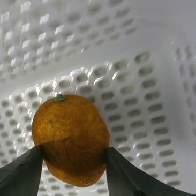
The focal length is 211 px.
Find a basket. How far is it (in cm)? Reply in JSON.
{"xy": [163, 78], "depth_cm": 14.7}
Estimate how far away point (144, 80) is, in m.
0.150
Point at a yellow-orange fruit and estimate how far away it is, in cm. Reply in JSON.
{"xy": [69, 126], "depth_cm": 13.1}
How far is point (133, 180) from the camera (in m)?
0.084
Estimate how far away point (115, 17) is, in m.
0.094
